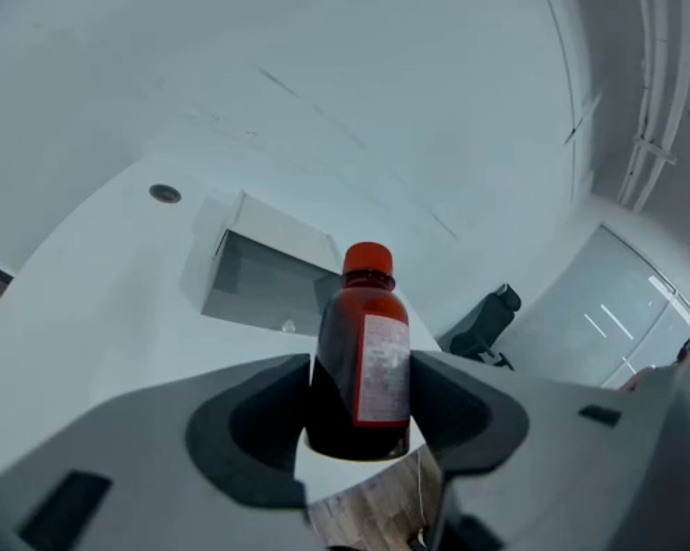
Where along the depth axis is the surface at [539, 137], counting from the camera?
approximately 0.612 metres
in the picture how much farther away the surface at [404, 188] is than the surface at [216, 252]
approximately 0.319 metres
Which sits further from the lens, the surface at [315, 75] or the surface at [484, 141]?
the surface at [484, 141]
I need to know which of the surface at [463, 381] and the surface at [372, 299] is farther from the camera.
the surface at [372, 299]
